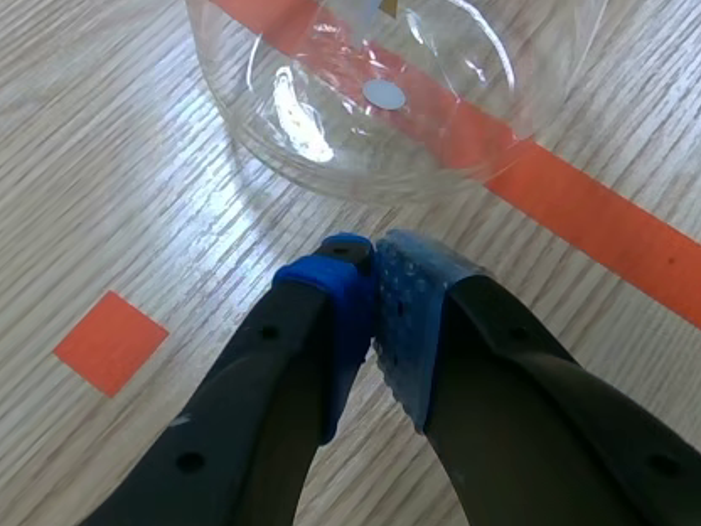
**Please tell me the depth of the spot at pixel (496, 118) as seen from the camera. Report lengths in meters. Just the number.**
0.180

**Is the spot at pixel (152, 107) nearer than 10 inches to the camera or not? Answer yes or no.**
Yes.

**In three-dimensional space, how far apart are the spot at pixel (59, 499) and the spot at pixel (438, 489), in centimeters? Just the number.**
8.2

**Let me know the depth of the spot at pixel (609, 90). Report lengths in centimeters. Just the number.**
18.4

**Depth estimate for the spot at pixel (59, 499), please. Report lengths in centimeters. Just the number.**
14.2

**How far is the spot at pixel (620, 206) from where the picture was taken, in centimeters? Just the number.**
17.0

